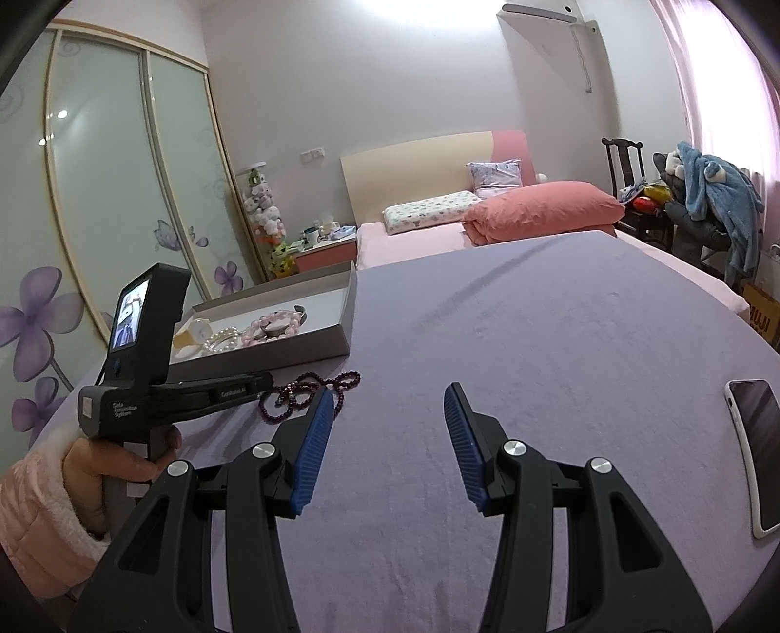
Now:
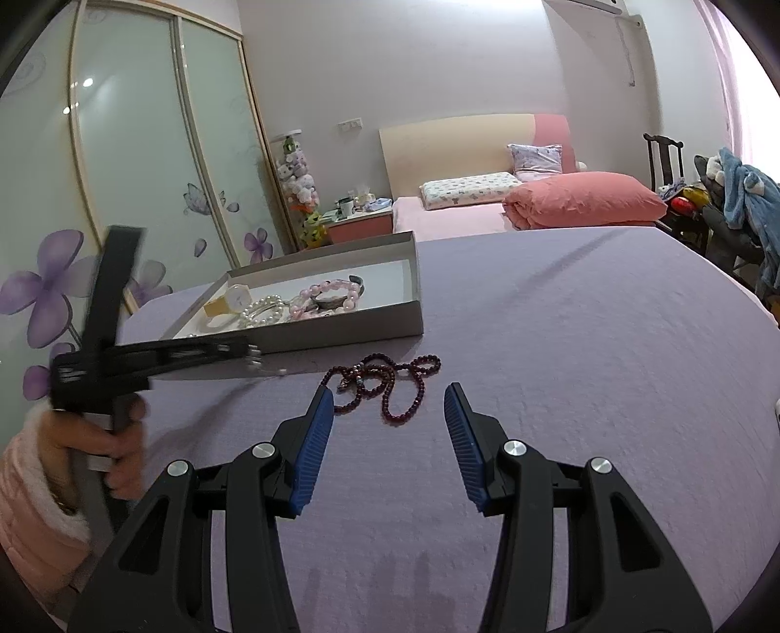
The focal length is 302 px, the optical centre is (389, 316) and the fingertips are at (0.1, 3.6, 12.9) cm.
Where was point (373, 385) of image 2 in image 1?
[303, 399]
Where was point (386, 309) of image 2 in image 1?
[314, 333]
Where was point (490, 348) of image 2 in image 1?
[408, 362]
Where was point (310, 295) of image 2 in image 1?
[260, 325]
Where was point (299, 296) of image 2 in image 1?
[250, 327]
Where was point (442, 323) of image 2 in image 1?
[368, 343]
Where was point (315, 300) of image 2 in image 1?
[265, 329]
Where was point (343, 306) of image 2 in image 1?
[285, 333]
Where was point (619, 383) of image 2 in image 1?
[531, 387]
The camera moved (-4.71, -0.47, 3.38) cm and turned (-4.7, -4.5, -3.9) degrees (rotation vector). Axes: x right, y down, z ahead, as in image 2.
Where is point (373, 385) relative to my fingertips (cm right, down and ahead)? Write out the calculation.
Match in image 1: (303, 399)
Lens distortion: too large to triangulate
Estimated depth ≈ 22.6 cm
Right of the camera = (x - centre x) × depth / focal length = (373 - 389) × 22.6 / 302 = -1.2 cm
Down from the camera = (y - centre y) × depth / focal length = (385 - 316) × 22.6 / 302 = 5.2 cm
From the fingertips = (right, down, depth) - fingertips = (-1.2, 5.2, 22.6) - (0.1, 3.6, 12.9) = (-1.3, 1.6, 9.7) cm
Between the fingers? no
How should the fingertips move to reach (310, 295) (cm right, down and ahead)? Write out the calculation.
Match in image 1: (260, 325)
Lens distortion: too large to triangulate
Estimated depth ≈ 36.2 cm
Right of the camera ≈ -9.7 cm
Down from the camera ≈ -2.5 cm
From the fingertips = (right, down, depth) - fingertips = (-9.7, -2.5, 36.2) - (0.1, 3.6, 12.9) = (-9.8, -6.1, 23.3) cm
Between the fingers? no
